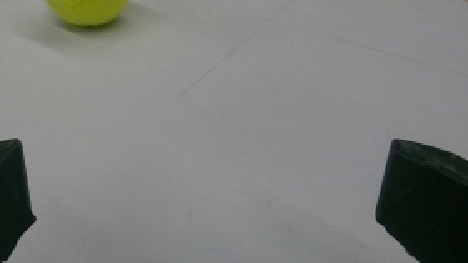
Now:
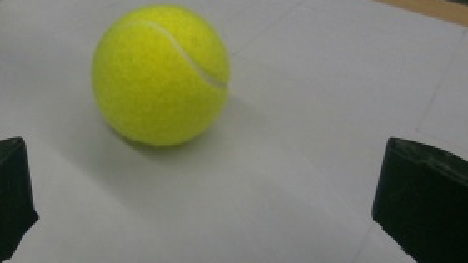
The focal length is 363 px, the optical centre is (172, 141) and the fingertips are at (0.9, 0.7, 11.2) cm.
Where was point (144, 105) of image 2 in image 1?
out of view
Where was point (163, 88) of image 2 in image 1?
out of view
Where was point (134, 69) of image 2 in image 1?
out of view
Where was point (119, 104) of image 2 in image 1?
out of view
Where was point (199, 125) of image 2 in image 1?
[109, 0]
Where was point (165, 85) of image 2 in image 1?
out of view
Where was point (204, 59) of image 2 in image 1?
out of view
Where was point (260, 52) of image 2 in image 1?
out of view
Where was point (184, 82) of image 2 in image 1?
out of view
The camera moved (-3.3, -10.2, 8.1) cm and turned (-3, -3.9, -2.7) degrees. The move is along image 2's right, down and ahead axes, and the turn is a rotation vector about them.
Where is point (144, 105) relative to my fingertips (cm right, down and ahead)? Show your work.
Match in image 1: out of view, so can't triangulate
Depth ≈ 14.9 cm
Right of the camera = (x − centre x) × depth ÷ focal length = (144 − 172) × 14.9 ÷ 363 = -1.1 cm
Down from the camera = (y − centre y) × depth ÷ focal length = (105 − 141) × 14.9 ÷ 363 = -1.5 cm
From the fingertips = (right, down, depth) − fingertips = (-1.1, -1.5, 14.9) − (0.9, 0.7, 11.2) = (-2.0, -2.2, 3.7) cm
If I closed now, would that point be between the fingertips? no
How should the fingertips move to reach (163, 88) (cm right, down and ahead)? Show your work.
Match in image 1: out of view, so can't triangulate
Depth ≈ 14.5 cm
Right of the camera = (x − centre x) × depth ÷ focal length = (163 − 172) × 14.5 ÷ 363 = -0.4 cm
Down from the camera = (y − centre y) × depth ÷ focal length = (88 − 141) × 14.5 ÷ 363 = -2.1 cm
From the fingertips = (right, down, depth) − fingertips = (-0.4, -2.1, 14.5) − (0.9, 0.7, 11.2) = (-1.3, -2.8, 3.3) cm
If I closed now, would that point be between the fingertips? no
